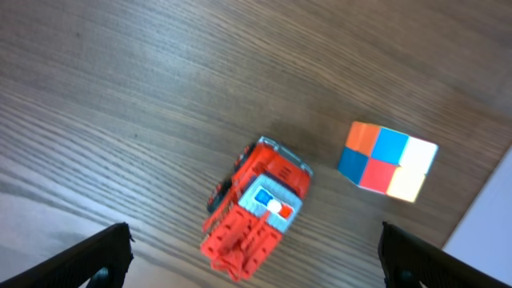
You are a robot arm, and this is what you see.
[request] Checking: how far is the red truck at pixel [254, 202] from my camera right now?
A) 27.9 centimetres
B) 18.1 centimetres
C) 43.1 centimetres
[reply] B
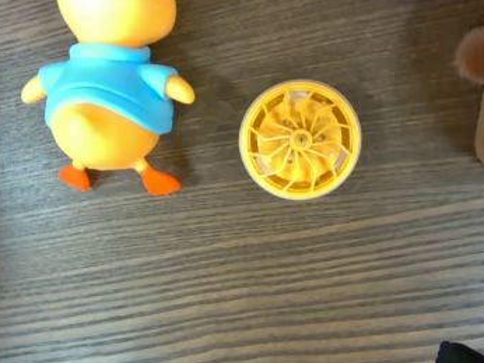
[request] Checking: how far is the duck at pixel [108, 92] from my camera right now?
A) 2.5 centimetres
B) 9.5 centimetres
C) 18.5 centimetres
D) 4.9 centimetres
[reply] C
